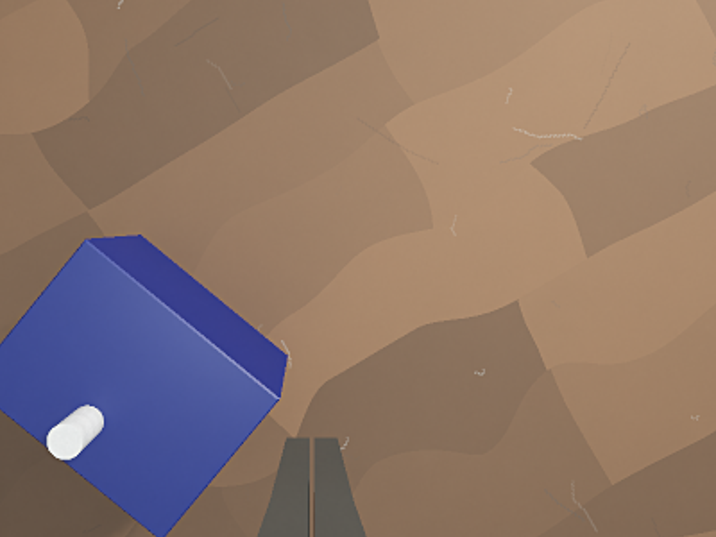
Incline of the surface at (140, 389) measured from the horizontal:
0 deg
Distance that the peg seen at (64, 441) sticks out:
1.4 cm
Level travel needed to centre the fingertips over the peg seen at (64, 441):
5.8 cm
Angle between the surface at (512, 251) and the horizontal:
0 deg
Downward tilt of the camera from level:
84 deg
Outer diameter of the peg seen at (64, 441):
0.8 cm
